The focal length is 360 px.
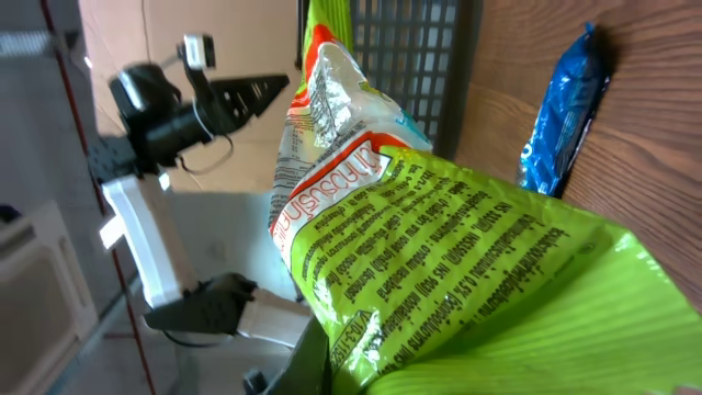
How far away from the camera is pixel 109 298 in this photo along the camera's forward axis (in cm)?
266.7

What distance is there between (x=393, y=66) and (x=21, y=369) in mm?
2151

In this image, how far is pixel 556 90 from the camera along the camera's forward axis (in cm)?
30.4

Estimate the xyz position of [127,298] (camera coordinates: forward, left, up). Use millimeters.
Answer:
(2786, 1738, -813)

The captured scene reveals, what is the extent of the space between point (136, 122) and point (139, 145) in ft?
0.104

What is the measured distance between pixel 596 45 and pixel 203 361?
3770 mm

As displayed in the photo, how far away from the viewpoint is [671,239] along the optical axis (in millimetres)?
237

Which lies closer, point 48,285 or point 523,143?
point 523,143

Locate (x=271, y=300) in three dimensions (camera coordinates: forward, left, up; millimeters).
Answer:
(516, 111, -151)

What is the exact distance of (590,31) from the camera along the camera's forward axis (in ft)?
0.954

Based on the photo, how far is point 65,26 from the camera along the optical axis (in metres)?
2.156

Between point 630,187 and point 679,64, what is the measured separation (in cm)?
8.8

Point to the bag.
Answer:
(472, 252)

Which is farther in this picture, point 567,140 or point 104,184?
point 104,184

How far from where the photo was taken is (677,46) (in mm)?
237

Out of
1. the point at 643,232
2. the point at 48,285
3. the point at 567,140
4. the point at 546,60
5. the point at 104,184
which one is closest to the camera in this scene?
the point at 643,232

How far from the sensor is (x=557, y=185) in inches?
13.79

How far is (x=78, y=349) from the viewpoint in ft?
6.592
